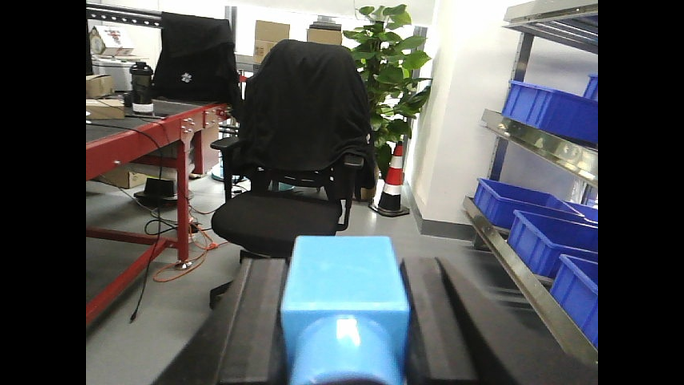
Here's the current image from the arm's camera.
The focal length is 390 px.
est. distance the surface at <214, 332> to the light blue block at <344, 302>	0.03 metres
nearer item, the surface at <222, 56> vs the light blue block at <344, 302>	the light blue block at <344, 302>
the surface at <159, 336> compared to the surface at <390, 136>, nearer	the surface at <159, 336>
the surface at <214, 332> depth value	0.08 metres
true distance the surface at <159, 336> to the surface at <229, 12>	2.72 metres
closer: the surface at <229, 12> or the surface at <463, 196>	the surface at <463, 196>
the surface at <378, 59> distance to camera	2.90 metres
